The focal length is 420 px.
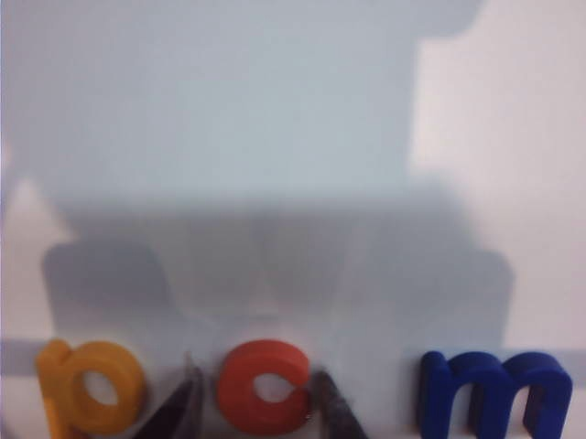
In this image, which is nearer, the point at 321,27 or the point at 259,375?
the point at 321,27

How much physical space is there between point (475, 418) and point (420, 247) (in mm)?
46

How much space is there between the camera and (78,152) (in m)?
0.086

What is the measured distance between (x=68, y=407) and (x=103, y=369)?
0.015 m

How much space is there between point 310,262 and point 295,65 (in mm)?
41

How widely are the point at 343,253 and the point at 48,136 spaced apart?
6.6cm

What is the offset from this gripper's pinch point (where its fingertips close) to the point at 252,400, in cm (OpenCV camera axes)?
(-0.2, 0.7, 0.5)

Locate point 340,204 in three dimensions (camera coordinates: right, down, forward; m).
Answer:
(0.009, -0.003, 0.088)

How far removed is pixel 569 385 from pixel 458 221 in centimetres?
4.7

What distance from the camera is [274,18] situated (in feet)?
0.252

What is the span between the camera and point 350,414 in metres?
0.082

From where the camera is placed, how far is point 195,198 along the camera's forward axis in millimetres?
88

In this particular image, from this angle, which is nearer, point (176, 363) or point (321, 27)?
point (321, 27)

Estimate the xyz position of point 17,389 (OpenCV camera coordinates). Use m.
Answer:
(-0.071, 0.044, 0.106)

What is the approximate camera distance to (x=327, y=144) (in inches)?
3.31

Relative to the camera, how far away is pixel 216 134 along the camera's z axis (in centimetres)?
8.4

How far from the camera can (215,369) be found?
0.102m

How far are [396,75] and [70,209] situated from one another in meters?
0.073

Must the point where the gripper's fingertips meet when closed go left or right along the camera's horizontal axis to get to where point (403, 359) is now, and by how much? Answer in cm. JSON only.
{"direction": "right", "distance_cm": 3.4}

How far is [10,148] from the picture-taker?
0.086 m

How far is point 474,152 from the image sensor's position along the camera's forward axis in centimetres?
8.4

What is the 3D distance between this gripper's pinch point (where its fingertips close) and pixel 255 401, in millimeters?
10

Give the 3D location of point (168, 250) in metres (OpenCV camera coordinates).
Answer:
(-0.029, 0.007, 0.092)
